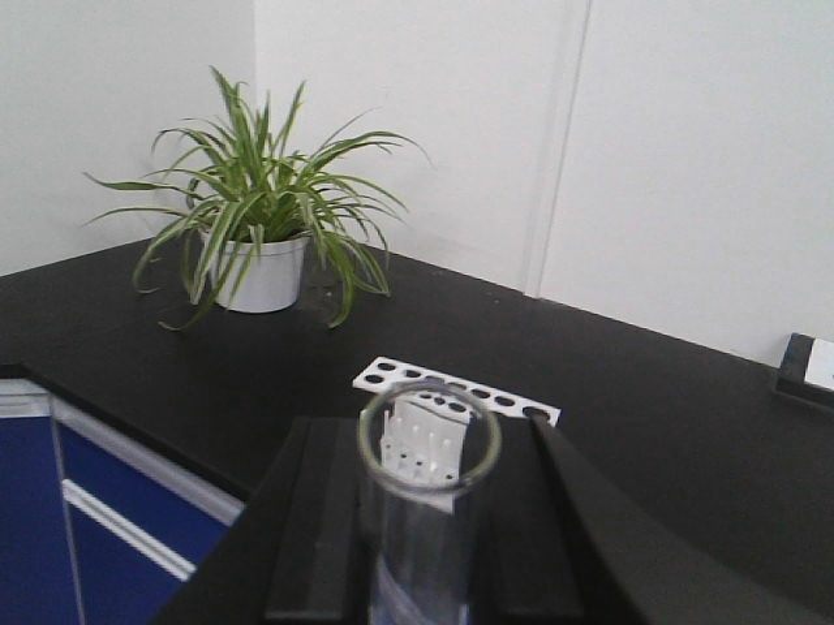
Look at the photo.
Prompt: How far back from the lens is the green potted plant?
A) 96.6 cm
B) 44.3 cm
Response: A

